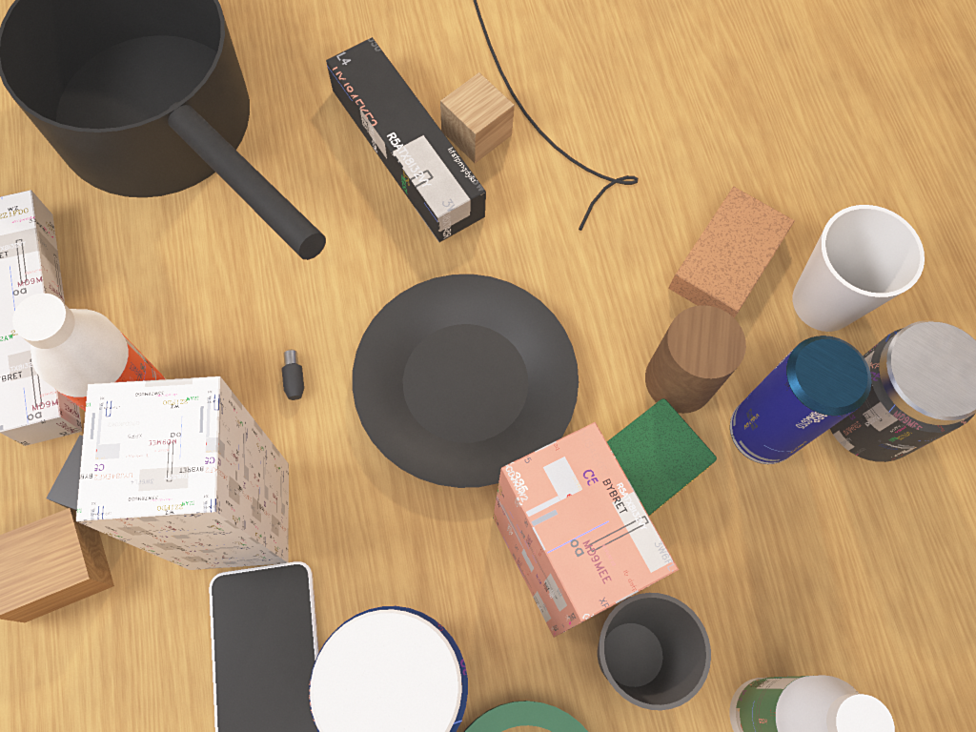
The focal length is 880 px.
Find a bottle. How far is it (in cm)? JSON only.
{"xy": [77, 348], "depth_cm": 53.3}
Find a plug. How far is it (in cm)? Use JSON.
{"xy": [293, 376], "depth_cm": 66.2}
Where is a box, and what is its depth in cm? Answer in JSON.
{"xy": [731, 253], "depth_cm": 69.5}
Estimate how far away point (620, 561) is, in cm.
48.1
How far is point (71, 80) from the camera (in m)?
0.762
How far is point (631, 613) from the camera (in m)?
0.587
